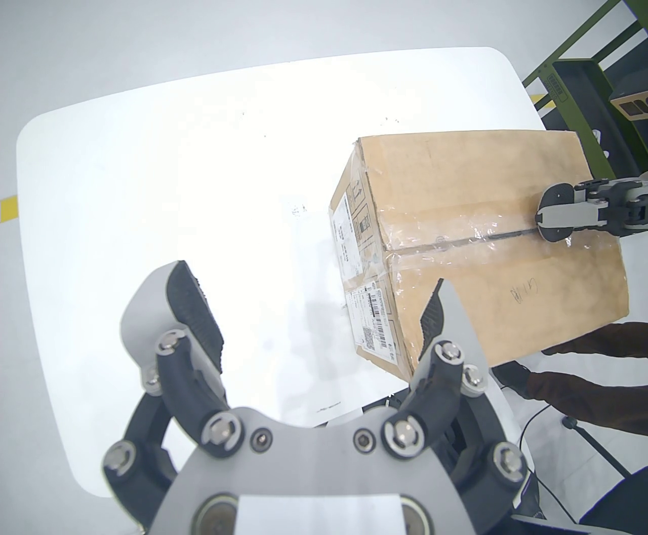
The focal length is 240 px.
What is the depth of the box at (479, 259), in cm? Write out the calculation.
Physical size ≈ 24.4 cm
Edge pixels: (458, 131), (497, 364)
Size in the image = √((497 − 458)² + (364 − 131)²) = 236 px
Depth = focal length × physical size ÷ size in the image = 240 × 24.4 ÷ 236 = 24.8 cm
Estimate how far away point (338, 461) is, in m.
0.056
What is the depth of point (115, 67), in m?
1.012
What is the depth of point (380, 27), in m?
1.274
